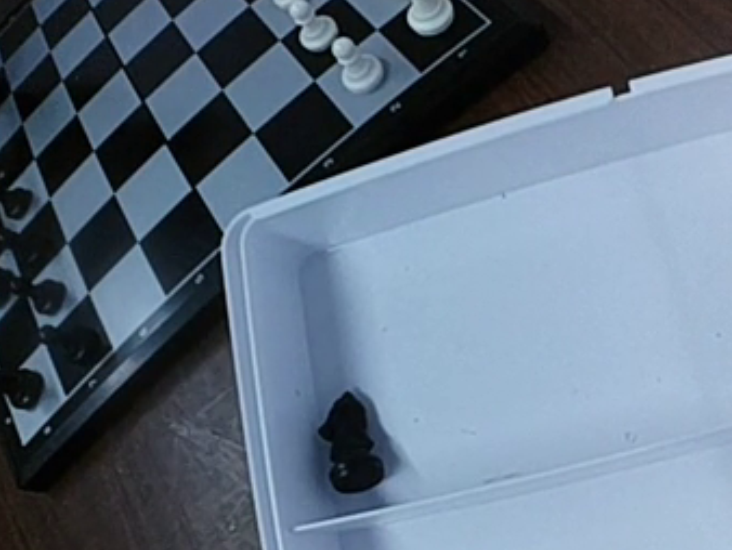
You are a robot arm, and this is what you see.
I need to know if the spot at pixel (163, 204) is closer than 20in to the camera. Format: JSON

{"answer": true}

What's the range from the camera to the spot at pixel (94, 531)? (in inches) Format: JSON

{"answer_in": 11.1}

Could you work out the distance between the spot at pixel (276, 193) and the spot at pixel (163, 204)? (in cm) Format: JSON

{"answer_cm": 5.4}

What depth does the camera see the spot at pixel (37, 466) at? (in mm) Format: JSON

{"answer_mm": 284}

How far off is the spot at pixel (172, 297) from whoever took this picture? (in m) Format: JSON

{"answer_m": 0.279}

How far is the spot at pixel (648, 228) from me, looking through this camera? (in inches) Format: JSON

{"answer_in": 8.9}

